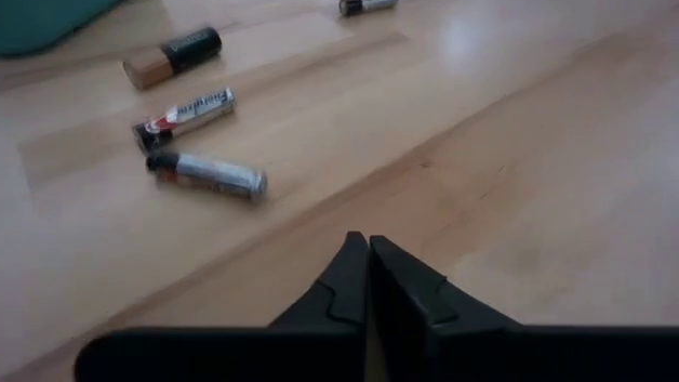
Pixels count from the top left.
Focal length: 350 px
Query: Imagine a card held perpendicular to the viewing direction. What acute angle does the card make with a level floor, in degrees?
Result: 39 deg
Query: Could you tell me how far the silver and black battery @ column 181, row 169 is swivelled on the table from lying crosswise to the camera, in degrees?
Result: 13 deg
